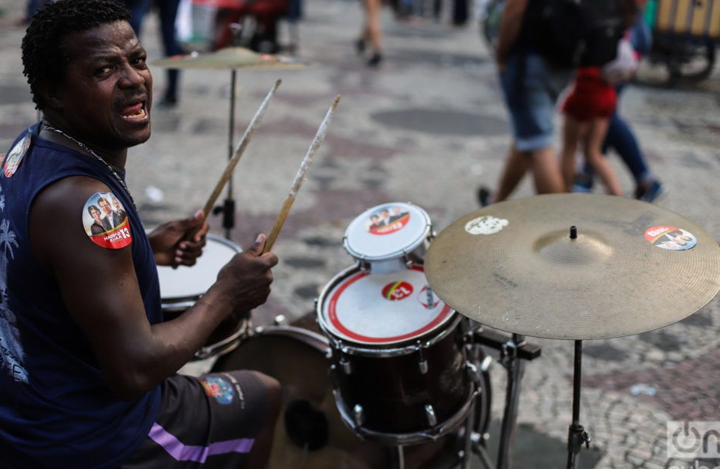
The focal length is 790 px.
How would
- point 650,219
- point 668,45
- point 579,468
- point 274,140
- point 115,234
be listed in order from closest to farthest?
1. point 115,234
2. point 650,219
3. point 579,468
4. point 274,140
5. point 668,45

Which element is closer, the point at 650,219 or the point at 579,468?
the point at 650,219

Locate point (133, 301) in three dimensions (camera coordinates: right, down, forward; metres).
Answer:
(-0.46, 0.14, 1.60)

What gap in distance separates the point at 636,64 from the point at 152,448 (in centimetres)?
455

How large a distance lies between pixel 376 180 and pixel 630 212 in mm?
3753

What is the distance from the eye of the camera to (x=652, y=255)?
1.93m

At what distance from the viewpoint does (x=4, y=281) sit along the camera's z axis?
5.51 ft

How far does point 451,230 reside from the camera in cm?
217

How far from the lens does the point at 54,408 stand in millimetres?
1677

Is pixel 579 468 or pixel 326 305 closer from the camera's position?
pixel 326 305

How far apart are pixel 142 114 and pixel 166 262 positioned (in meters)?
0.69

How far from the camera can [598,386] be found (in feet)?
11.1

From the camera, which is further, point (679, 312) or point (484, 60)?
point (484, 60)

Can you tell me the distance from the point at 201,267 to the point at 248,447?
2.20 ft

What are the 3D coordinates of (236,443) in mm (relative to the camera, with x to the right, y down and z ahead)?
(-317, 535, 2028)

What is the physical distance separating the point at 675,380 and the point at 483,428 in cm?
110

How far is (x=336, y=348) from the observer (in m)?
2.16

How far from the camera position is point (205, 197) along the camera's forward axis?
5233 mm

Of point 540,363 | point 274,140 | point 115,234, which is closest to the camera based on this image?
point 115,234

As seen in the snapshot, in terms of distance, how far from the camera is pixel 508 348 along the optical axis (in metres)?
2.28

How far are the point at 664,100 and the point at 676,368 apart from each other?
246 inches

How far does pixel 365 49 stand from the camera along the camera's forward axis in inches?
433

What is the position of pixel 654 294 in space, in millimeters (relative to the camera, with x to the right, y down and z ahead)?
(669, 136, 1806)
